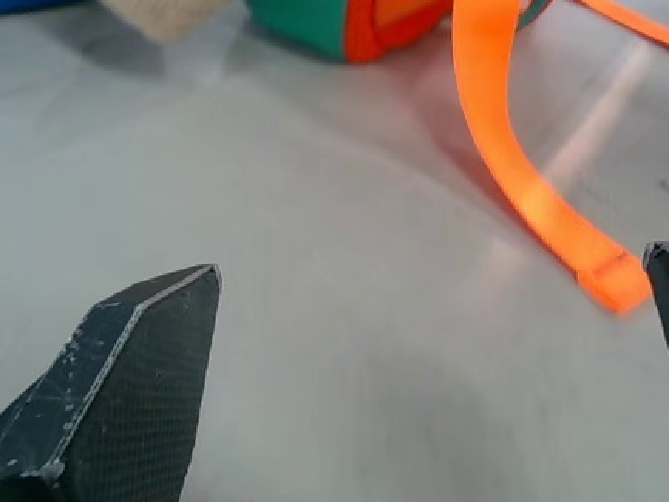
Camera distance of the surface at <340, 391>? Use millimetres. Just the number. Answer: 152
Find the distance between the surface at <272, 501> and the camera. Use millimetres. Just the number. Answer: 129
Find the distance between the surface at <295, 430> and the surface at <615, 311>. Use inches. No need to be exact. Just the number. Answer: 4
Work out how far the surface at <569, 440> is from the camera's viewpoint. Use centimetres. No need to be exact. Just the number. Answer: 15
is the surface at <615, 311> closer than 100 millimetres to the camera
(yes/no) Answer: No.
